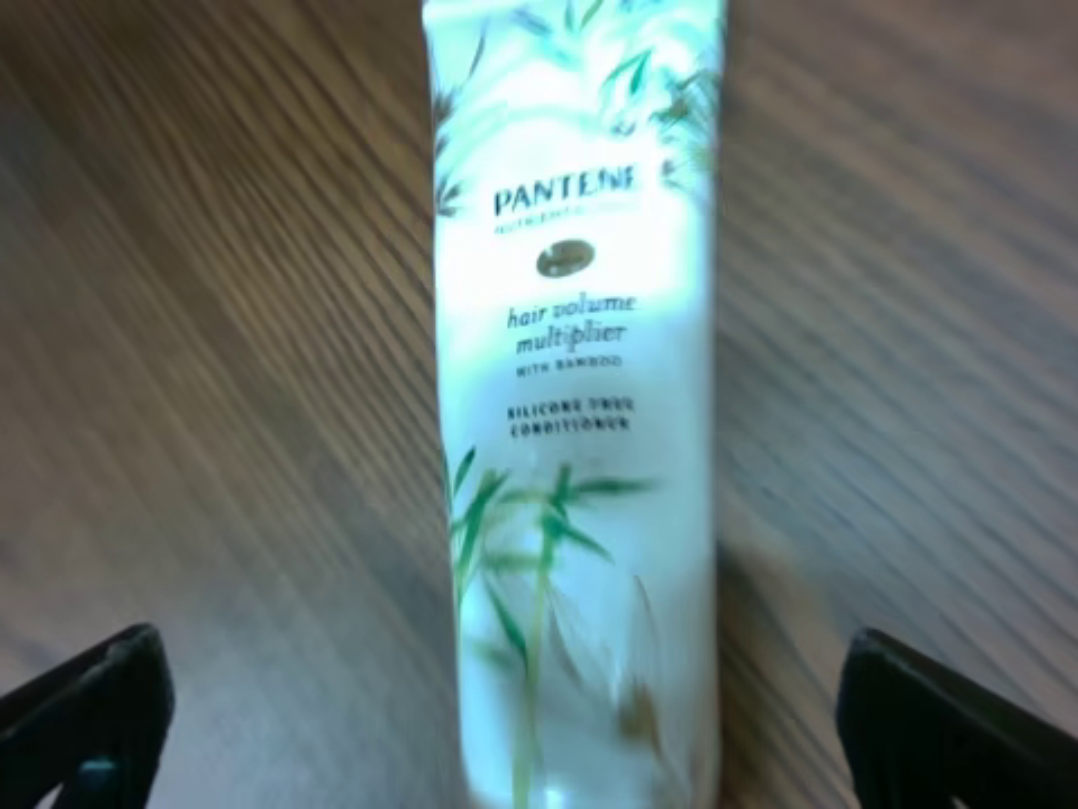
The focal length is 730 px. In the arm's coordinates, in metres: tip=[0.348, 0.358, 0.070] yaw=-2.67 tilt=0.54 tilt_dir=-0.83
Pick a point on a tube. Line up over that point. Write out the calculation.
Tube: at (576, 79)
Going straight down, the gripper lands at: (533, 612)
Gap right in the image ~ 0.006 m
Gap up in the image ~ 0.111 m
Image right, in the arm's axes = (cos(yaw), sin(yaw)) = (cos(-2.67), sin(-2.67)) = (-0.891, -0.454)
Image up, in the arm's axes = (-sin(yaw), cos(yaw)) = (0.454, -0.891)
Move = gap right * image right + gap up * image up = 0.006 * (-0.891, -0.454) + 0.111 * (0.454, -0.891) = (0.045, -0.102) m
Goal = tip + move = (0.348, 0.358) + (0.045, -0.102) = (0.393, 0.256) m
Distance to move = sqrt(0.045**2 + (-0.102)**2) = 0.111 m
Lined up already (within 0.02 m)? 0.111 >= 0.02, so no
